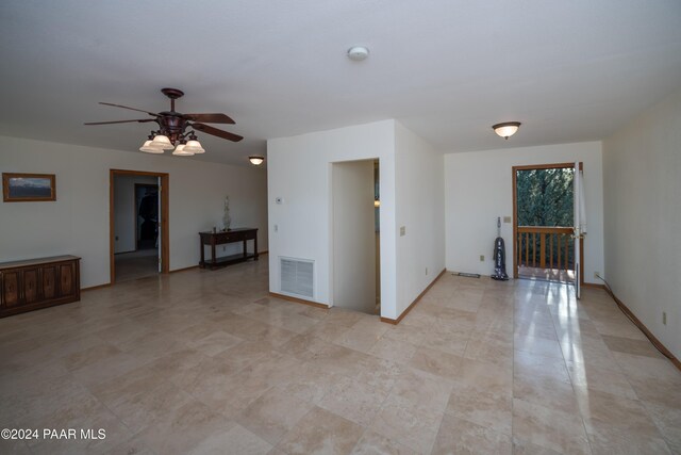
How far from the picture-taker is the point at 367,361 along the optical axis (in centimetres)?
275

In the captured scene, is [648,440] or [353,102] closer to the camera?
[648,440]

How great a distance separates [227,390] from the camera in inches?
92.1

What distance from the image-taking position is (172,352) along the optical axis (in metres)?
2.94

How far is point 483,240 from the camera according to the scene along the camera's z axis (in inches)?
228

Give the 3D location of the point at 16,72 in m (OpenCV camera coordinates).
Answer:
(-2.45, -1.17, 2.22)

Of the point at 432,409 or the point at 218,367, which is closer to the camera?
the point at 432,409

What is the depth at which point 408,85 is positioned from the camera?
2.50 metres

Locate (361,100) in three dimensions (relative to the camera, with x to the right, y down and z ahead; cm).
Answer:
(20, -123, 285)

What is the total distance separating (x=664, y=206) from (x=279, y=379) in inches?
157

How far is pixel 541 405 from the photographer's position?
2.12 m

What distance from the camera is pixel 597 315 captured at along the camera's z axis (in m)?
3.74

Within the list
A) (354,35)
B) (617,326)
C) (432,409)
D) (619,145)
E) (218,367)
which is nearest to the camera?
(354,35)

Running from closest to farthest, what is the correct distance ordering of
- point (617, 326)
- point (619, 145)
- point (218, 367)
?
point (218, 367)
point (617, 326)
point (619, 145)

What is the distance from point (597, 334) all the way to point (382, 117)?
3.40 metres

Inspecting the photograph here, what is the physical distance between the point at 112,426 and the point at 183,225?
522 cm

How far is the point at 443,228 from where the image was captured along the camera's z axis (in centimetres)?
597

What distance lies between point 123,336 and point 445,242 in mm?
5493

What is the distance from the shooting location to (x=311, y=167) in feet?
13.8

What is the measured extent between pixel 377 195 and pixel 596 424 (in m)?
4.77

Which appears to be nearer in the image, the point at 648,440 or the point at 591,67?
the point at 648,440

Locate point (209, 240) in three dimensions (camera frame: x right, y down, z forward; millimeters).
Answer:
(-2983, 290, 6652)

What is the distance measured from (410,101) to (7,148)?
5774mm
